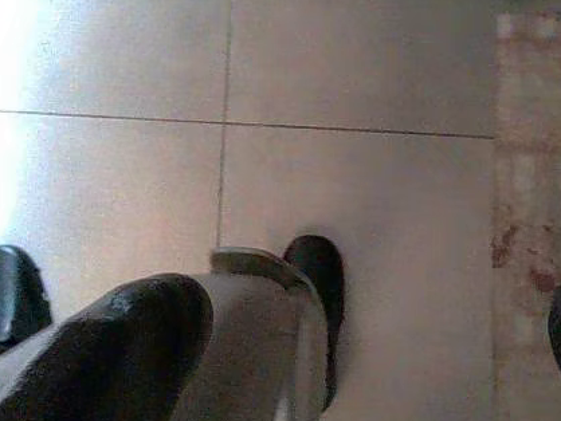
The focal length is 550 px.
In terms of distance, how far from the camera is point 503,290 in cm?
55.5

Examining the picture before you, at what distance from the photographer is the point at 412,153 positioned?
1.851 feet

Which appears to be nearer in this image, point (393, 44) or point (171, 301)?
point (171, 301)

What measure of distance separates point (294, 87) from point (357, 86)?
66 millimetres

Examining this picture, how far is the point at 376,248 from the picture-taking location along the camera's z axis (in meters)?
0.57

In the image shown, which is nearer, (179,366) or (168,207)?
(179,366)

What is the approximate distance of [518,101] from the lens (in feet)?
1.82

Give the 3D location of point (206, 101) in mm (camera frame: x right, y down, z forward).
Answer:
(-77, -113, 584)

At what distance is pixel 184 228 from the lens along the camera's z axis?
593mm

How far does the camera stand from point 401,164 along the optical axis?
0.56 metres

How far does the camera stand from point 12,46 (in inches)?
24.12

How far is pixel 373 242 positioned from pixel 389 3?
24.9 centimetres

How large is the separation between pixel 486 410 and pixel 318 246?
0.852 ft

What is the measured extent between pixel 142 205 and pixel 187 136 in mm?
89

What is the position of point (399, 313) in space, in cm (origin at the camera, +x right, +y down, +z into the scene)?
(12.8, 11.1, 56.8)

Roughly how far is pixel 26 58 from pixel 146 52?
13.1 cm

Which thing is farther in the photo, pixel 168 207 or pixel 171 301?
pixel 168 207

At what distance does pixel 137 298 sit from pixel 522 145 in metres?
0.55

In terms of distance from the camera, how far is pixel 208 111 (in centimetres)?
58.3

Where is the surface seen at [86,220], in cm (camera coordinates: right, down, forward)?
(-20.8, 1.2, 60.7)

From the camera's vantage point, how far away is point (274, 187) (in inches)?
22.76
